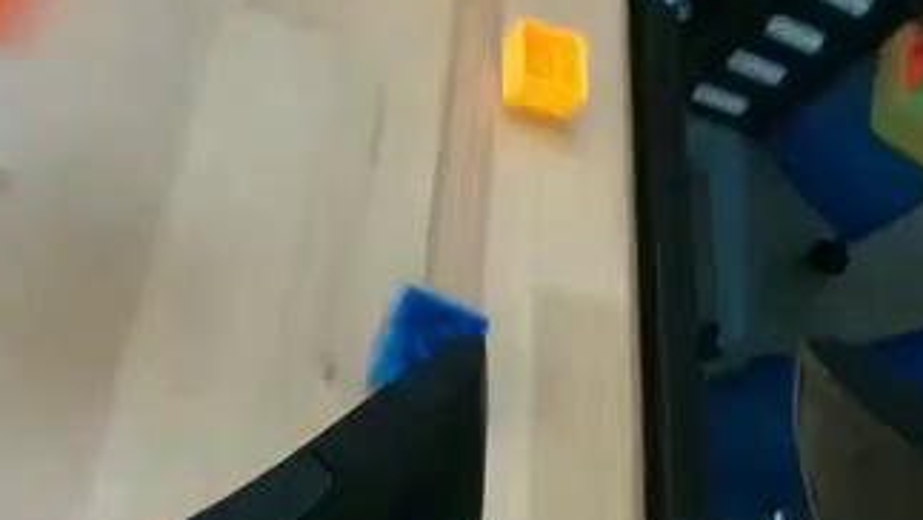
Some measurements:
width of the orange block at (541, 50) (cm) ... 3.5
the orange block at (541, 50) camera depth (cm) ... 40.5
